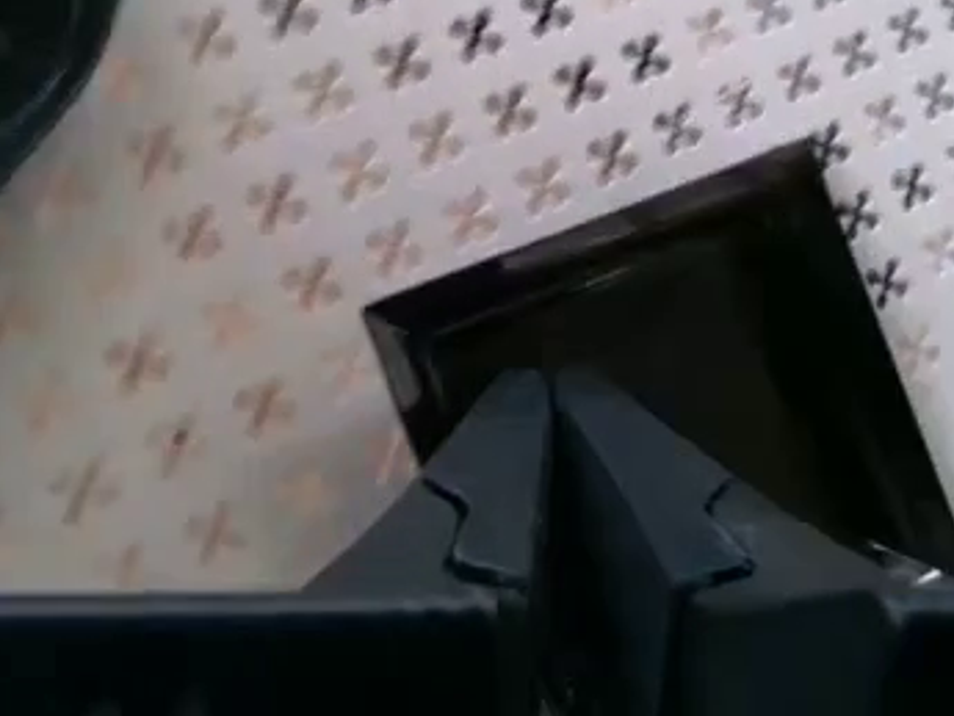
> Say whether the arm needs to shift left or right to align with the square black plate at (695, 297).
right
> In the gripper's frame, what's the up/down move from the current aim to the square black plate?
up by 4 millimeters
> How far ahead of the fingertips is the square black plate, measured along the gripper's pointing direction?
22 millimeters
